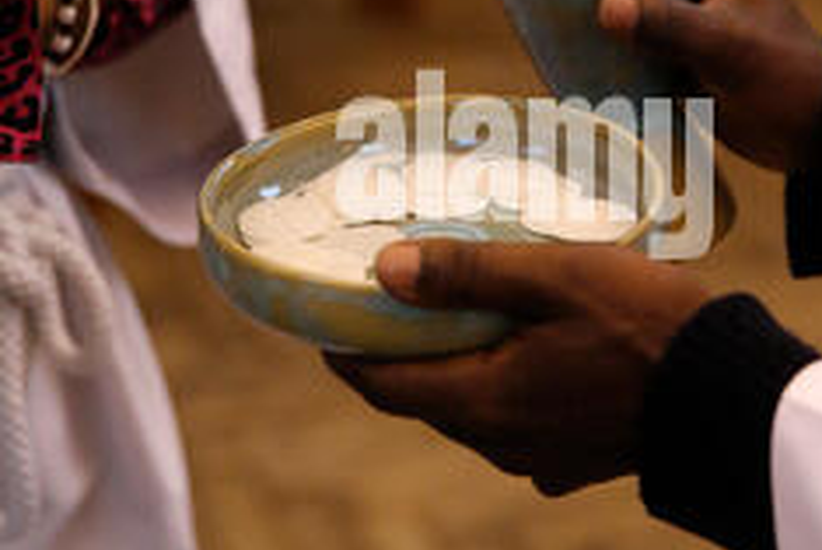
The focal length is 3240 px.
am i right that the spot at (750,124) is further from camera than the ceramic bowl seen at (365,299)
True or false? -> True.
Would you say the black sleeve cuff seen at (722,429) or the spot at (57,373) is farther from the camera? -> spot at (57,373)
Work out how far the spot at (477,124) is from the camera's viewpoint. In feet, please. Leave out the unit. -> 4.0
